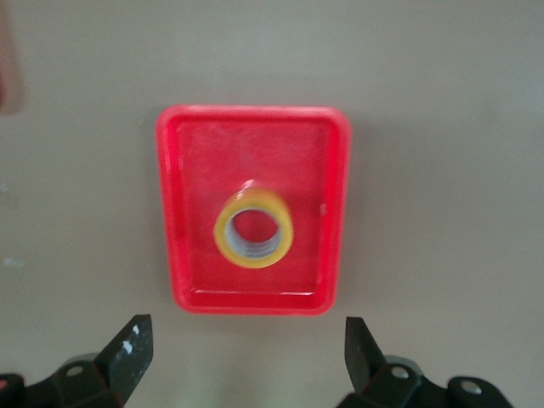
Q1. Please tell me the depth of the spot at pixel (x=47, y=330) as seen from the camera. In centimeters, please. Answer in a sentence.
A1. Seen from the camera, the spot at pixel (x=47, y=330) lies at a depth of 59.8 cm.

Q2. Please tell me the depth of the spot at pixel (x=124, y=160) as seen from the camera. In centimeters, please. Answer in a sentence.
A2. Seen from the camera, the spot at pixel (x=124, y=160) lies at a depth of 49.0 cm.

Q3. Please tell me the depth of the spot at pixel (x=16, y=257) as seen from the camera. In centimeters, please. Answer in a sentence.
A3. Seen from the camera, the spot at pixel (x=16, y=257) lies at a depth of 54.8 cm.

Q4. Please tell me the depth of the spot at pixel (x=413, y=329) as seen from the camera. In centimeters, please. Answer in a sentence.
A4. Seen from the camera, the spot at pixel (x=413, y=329) lies at a depth of 58.7 cm.

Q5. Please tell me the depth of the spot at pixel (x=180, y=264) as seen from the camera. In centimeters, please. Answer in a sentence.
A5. Seen from the camera, the spot at pixel (x=180, y=264) lies at a depth of 52.5 cm.

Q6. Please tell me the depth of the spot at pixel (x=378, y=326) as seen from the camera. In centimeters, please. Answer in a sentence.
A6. Seen from the camera, the spot at pixel (x=378, y=326) lies at a depth of 58.6 cm.

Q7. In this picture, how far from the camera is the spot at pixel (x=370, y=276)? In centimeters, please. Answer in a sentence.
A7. From where the picture was taken, the spot at pixel (x=370, y=276) is about 55.2 cm away.

